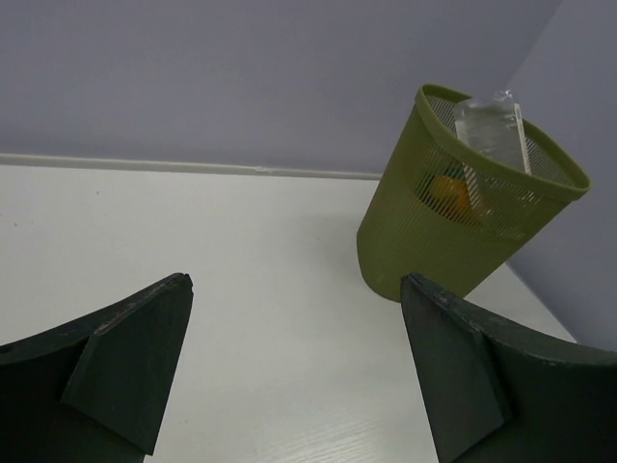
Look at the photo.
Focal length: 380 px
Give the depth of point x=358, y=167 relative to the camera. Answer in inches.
The range from the camera to point x=358, y=167 is 37.1 inches.
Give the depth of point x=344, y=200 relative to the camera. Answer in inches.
The range from the camera to point x=344, y=200 is 32.4 inches.
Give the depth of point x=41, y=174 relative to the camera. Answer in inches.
The range from the camera to point x=41, y=174 is 23.6 inches.
